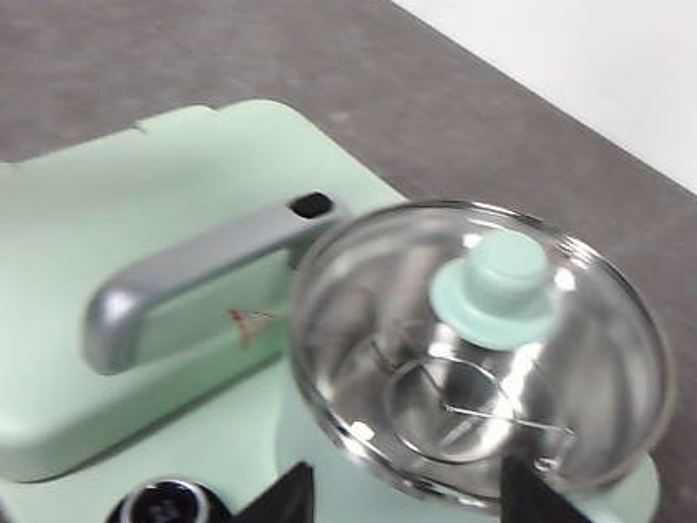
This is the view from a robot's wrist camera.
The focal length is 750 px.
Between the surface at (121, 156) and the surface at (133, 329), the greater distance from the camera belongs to the surface at (121, 156).
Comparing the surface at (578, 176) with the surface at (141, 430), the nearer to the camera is the surface at (141, 430).
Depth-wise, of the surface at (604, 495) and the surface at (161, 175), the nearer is the surface at (604, 495).
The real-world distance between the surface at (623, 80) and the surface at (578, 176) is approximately 10.5 cm.
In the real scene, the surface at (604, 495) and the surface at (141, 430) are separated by 20.6 cm, point to point.
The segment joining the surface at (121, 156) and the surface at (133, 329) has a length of 16.1 cm.
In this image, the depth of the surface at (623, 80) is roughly 67.6 cm.
